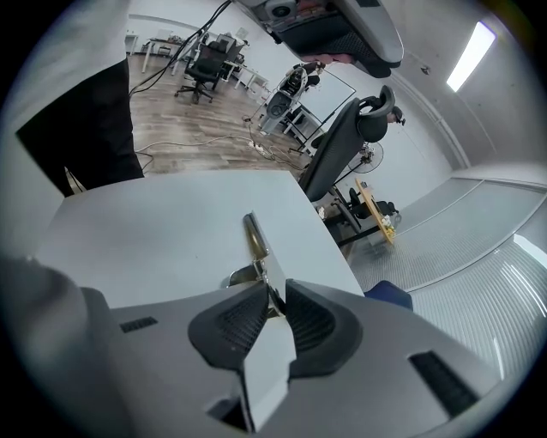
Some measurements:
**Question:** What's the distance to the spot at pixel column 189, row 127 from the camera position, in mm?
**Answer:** Looks like 1185 millimetres.

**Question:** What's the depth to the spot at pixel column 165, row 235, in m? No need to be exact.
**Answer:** It's about 0.11 metres away.

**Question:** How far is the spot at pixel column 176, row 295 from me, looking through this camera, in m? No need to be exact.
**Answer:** It's about 0.09 metres away.

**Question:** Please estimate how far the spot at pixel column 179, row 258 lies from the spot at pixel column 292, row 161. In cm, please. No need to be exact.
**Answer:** Best guess: 250 centimetres.

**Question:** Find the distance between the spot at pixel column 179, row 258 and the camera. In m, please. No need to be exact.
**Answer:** The spot at pixel column 179, row 258 sits about 0.11 metres away.

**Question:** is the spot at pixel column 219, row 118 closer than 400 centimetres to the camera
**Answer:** Yes

